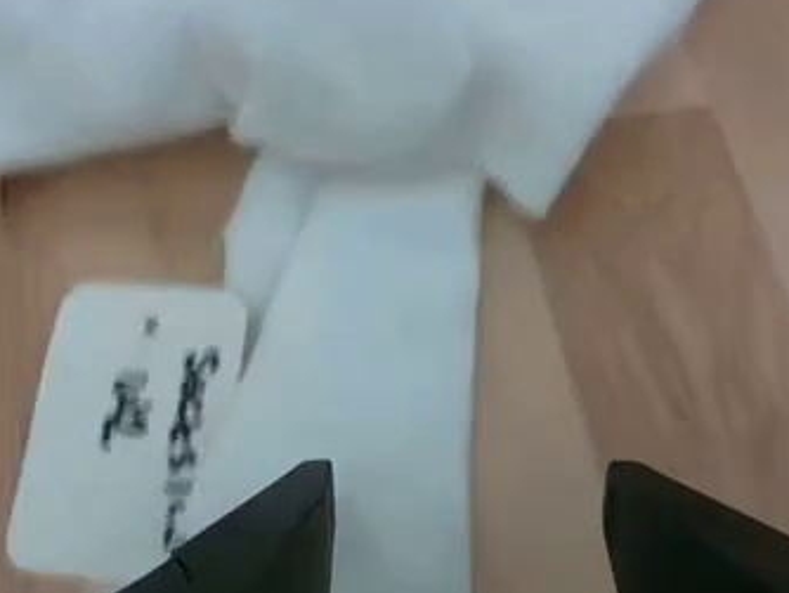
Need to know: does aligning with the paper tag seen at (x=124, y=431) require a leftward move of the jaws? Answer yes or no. Yes.
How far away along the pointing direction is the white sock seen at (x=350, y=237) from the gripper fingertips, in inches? 1.4 in.
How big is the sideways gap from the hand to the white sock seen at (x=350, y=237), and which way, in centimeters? Left 1.9 cm.
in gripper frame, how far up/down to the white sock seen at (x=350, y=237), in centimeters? Up 3.0 cm.
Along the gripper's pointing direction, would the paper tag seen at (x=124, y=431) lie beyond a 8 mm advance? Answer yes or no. Yes.
